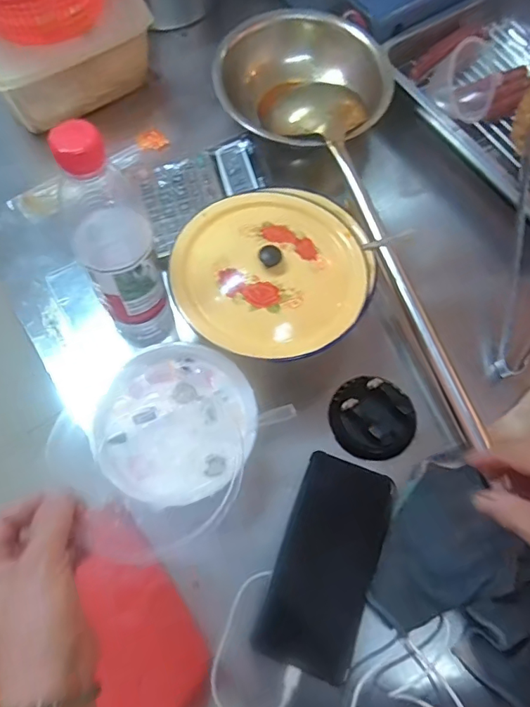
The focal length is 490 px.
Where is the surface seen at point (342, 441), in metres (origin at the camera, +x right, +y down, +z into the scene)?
(0.073, 0.083, 0.459)

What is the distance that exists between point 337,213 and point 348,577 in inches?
12.75

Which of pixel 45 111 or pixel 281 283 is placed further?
pixel 45 111

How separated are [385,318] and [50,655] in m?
0.43

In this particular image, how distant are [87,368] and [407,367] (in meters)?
0.34

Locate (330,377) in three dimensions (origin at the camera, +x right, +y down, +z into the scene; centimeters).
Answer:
(7.6, 2.7, 56.6)

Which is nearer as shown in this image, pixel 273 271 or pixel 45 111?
pixel 273 271

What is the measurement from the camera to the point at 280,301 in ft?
1.36

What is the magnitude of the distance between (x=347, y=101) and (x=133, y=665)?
765 mm

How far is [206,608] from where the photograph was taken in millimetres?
409

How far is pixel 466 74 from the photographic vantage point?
0.63 meters

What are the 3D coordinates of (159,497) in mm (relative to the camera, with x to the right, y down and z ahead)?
(-84, 115, 388)

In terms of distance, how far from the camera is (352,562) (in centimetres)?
40.9

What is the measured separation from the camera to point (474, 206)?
58.4 centimetres

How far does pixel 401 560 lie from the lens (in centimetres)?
39.7

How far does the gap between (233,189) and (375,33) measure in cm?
27.8

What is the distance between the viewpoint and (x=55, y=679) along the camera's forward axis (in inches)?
10.25

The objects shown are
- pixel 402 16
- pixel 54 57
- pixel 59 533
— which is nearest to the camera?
pixel 59 533

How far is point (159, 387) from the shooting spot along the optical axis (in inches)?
17.01

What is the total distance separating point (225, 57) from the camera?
1.848 ft

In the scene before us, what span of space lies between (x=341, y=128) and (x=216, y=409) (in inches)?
13.56

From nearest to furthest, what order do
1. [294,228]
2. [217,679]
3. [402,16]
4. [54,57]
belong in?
[217,679]
[294,228]
[54,57]
[402,16]

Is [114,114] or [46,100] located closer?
[46,100]
